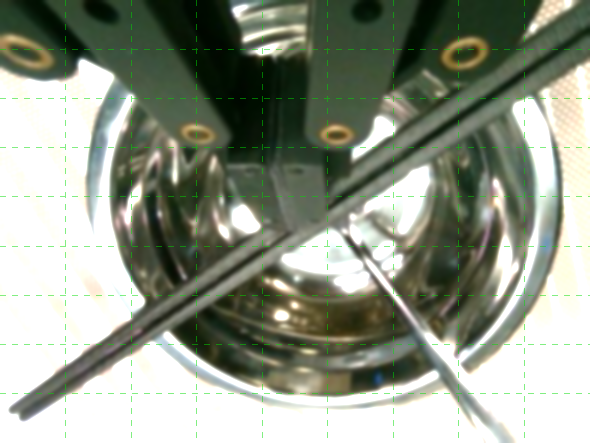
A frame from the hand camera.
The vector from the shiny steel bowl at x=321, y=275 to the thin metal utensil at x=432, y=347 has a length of 5.7 cm.
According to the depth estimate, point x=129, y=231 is 13.1 cm from the camera.
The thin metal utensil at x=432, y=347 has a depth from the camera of 12.9 cm.
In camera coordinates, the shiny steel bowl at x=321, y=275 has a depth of 17.0 cm.
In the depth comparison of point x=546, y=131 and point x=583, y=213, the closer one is point x=546, y=131.
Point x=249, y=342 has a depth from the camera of 15.1 cm.
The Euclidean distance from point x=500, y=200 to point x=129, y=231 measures 11.7 cm.
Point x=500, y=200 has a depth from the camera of 12.0 cm.
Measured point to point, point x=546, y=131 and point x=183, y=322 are 12.1 cm apart.
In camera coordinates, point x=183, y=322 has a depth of 13.4 cm.
